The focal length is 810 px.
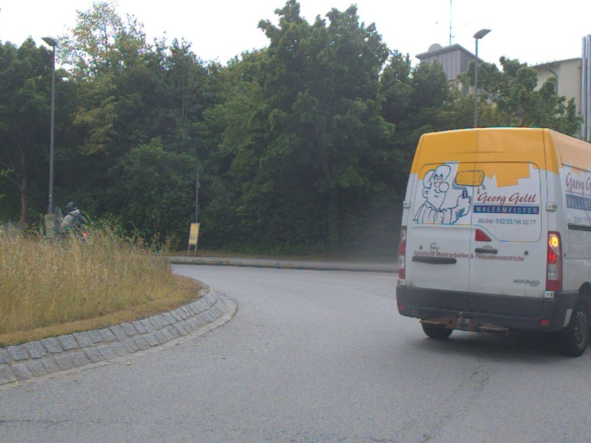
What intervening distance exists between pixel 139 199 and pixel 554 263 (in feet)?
87.8

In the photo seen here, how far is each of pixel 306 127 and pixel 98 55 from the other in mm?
9795

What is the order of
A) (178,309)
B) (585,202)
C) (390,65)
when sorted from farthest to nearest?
(390,65) > (178,309) > (585,202)

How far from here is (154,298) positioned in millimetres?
10770

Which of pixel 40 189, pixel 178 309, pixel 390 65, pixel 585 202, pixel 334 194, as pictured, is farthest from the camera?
pixel 40 189

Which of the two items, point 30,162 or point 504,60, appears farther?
point 30,162

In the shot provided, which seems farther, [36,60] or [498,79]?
[36,60]

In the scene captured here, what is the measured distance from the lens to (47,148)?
36394 mm

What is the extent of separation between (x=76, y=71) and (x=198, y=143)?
6.17m

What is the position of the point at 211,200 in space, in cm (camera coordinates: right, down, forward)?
(-349, -84, 3389)

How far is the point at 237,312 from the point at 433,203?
395 centimetres

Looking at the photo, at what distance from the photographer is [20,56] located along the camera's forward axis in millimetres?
35931

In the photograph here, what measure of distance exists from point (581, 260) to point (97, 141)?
1219 inches

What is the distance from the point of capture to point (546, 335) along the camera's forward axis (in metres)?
9.26

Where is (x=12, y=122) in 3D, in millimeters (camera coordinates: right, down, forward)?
(-12514, -4171, 35951)

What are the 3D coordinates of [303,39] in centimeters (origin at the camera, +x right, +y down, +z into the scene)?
(31, -630, 2935)

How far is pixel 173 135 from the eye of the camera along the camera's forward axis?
35932mm

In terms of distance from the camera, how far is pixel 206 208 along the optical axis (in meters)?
33.4

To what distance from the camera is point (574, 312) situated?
30.2 feet

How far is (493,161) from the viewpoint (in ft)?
29.2

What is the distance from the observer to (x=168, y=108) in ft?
120

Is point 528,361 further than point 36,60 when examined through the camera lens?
No

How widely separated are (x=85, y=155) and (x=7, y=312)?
29944mm
